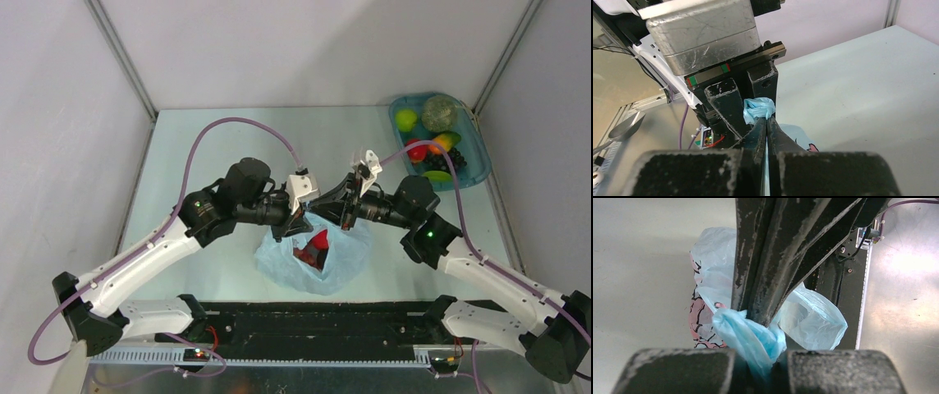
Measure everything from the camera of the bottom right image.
Question: How far away from the fingertips is the knot at pixel (750, 335)?
a) 0.039 m
b) 0.078 m
c) 0.020 m
Answer: b

